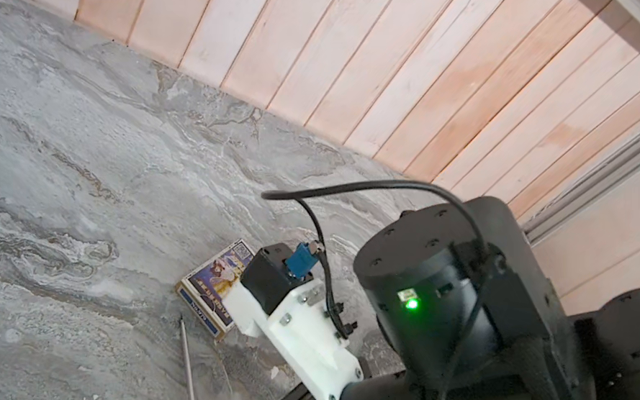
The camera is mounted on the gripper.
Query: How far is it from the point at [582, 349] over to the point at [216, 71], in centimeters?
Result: About 57.8 centimeters.
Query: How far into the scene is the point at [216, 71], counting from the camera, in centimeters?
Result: About 68.3 centimeters from the camera.
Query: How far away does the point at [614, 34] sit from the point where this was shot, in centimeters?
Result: That's 76.3 centimeters.
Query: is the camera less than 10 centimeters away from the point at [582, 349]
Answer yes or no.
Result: No.
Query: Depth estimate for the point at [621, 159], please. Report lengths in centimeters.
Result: 92.5 centimeters from the camera.
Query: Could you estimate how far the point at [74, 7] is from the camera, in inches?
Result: Estimated at 23.2 inches.
